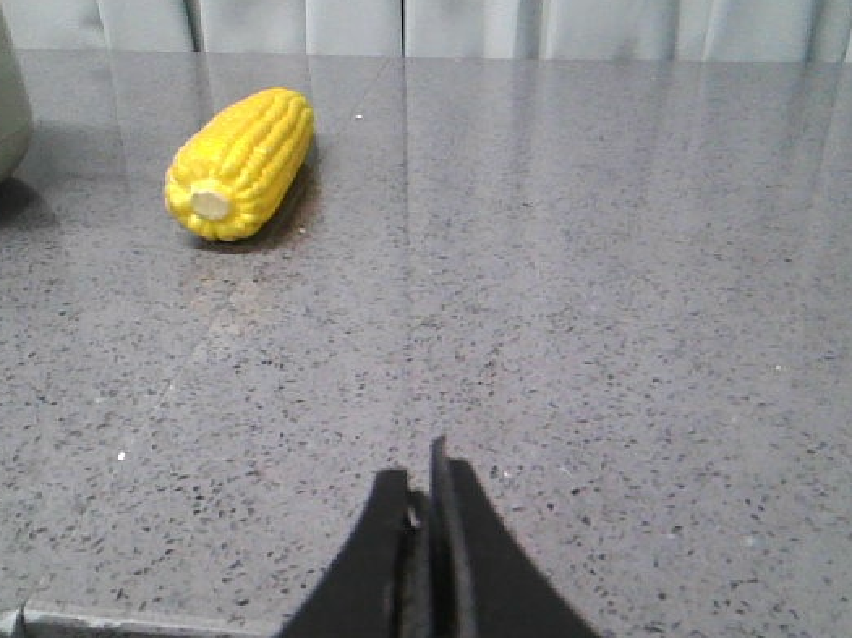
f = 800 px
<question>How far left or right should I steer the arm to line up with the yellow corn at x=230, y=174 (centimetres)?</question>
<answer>left by 8 centimetres</answer>
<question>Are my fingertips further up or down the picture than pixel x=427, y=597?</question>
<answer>up</answer>
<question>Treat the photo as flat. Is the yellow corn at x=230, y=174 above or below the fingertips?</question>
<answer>above</answer>
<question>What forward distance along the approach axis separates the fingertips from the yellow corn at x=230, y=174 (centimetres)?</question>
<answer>25 centimetres</answer>
